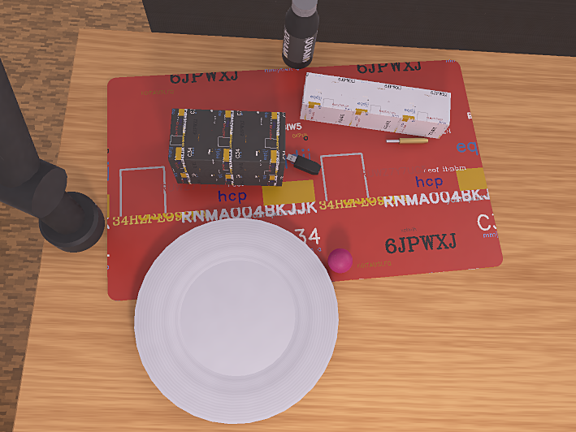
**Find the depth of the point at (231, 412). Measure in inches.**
approx. 22.3 inches

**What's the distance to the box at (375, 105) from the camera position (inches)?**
approx. 25.9 inches

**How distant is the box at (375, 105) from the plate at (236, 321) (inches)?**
approx. 12.6 inches

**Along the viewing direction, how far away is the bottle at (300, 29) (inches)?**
approx. 25.1 inches

